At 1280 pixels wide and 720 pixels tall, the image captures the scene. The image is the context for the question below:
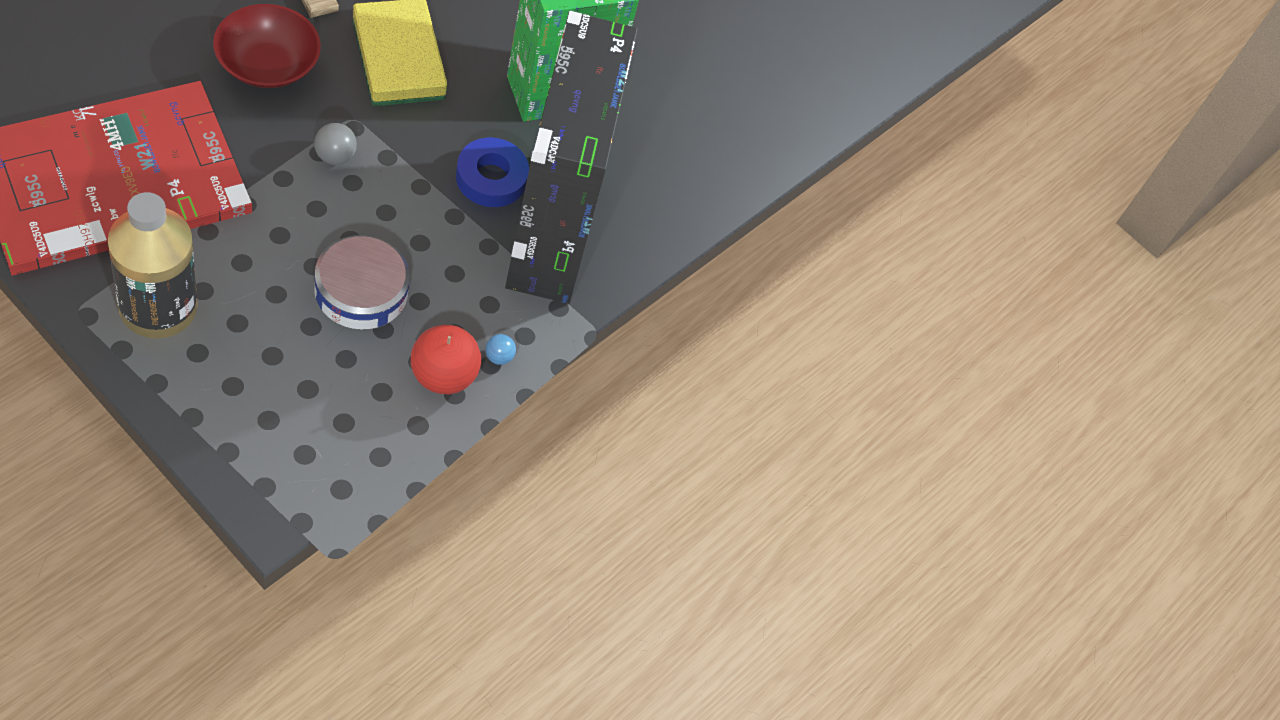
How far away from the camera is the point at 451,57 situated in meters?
1.74

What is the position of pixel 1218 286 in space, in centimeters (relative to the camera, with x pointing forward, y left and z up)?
(272.9, -91.9, 11.7)

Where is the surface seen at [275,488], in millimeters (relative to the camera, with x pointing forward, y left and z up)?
(1468, 312, -110)

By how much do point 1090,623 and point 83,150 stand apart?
59.03 inches

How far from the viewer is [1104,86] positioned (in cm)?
290.5

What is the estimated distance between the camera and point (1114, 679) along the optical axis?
2.35 meters

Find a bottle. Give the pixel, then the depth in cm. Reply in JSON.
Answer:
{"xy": [153, 268], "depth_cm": 142.9}

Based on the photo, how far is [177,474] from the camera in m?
1.46

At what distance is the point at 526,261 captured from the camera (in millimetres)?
1566

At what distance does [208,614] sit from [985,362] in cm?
118.2

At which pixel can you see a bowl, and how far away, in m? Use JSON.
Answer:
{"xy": [266, 45], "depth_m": 1.699}

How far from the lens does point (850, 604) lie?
2334mm

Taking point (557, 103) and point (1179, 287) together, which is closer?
point (557, 103)

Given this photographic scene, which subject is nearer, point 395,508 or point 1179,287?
point 395,508

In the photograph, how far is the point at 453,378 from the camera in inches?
59.19

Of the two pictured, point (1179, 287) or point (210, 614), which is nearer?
point (210, 614)

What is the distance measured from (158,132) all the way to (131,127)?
0.03 meters

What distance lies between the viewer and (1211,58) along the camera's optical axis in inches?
117.49

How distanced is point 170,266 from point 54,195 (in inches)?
7.78
